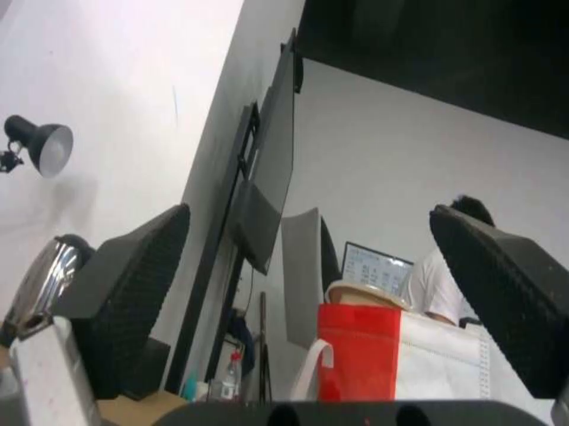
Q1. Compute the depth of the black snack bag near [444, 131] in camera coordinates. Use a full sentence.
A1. I don't see any black snack bag in this image.

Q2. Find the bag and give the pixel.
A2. [379, 355]

